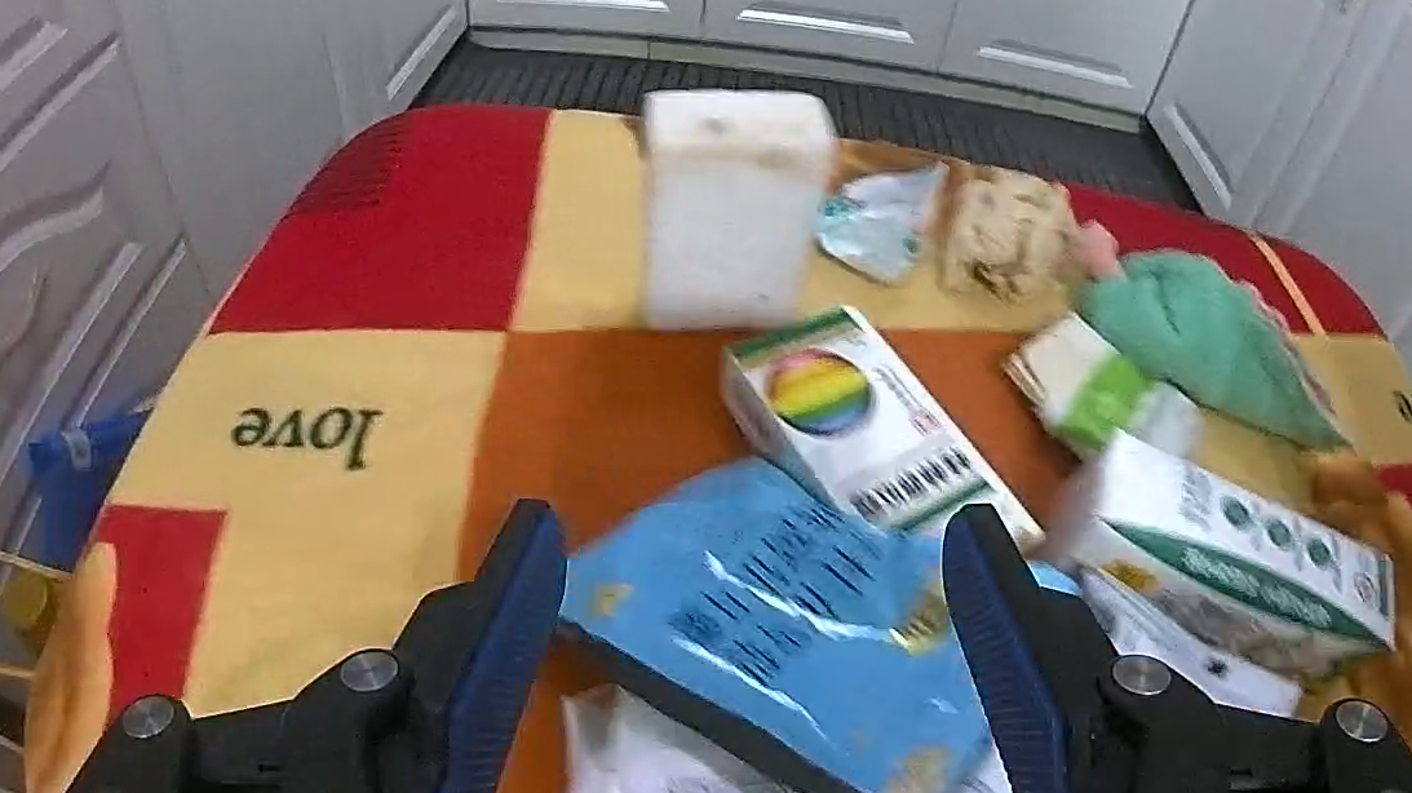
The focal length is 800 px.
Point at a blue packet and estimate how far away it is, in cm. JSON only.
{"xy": [765, 624], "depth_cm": 17.8}
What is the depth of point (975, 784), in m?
0.163
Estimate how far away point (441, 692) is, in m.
0.074
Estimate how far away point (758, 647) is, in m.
0.172
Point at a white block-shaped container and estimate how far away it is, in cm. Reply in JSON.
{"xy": [733, 211], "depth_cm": 24.8}
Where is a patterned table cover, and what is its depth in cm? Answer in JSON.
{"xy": [352, 314], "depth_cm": 28.0}
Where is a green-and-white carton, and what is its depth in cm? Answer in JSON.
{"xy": [1230, 559], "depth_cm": 19.0}
